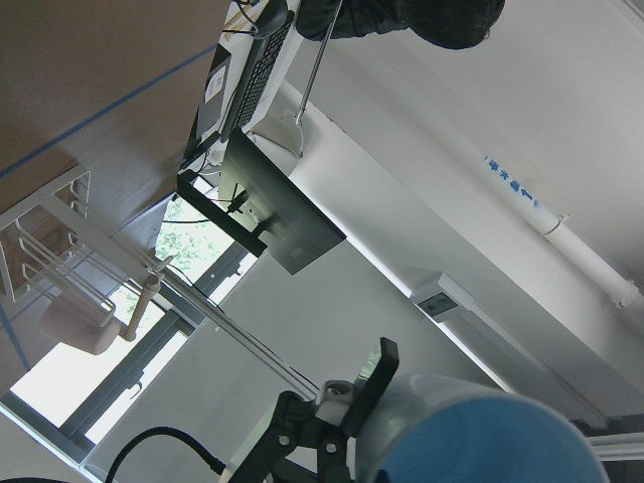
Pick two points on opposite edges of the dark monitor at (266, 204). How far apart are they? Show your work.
True size ≈ 31.0 cm
Edges: (223, 161), (318, 256)
Size in the image = √((318 − 223)² + (256 − 161)²) = 134 px
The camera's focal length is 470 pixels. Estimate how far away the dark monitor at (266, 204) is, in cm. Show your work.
Distance = focal length × true size / size in the image = 470 × 31.0 / 134 = 108.7 cm
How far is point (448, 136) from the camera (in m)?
2.415
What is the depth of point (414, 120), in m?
2.457
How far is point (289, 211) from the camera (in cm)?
102.5
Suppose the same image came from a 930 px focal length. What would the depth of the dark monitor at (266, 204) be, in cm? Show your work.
Distance = focal length × true size / size in the image = 930 × 31.0 / 134 = 215.1 cm
